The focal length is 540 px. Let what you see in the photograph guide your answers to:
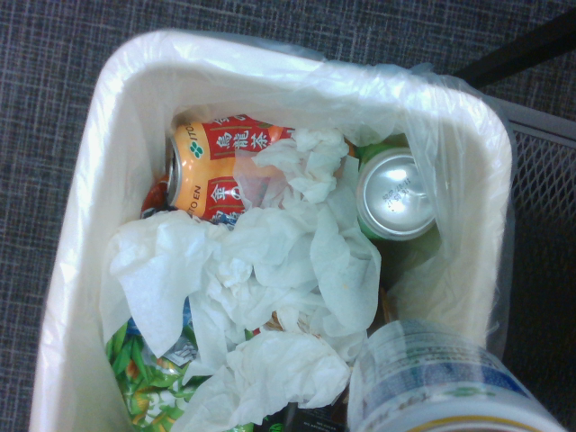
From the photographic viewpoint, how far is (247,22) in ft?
2.102

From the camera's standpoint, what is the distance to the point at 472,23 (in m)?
0.659

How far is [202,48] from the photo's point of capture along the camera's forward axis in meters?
0.314

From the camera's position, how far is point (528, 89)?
0.707m

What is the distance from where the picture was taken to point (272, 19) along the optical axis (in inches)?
25.28

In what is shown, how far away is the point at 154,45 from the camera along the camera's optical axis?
1.014 ft

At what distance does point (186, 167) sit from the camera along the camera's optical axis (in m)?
0.399

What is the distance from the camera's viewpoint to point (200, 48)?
1.028 feet

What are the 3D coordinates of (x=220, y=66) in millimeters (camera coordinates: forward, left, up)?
(319, 40, 84)

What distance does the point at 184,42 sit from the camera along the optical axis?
312mm
